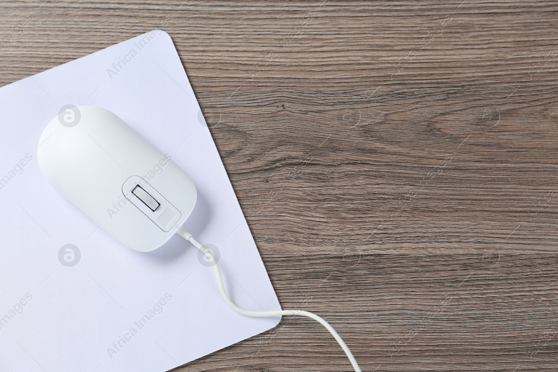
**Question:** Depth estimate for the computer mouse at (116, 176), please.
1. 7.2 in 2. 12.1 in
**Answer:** 2

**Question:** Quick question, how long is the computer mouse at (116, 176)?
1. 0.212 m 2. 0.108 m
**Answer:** 2

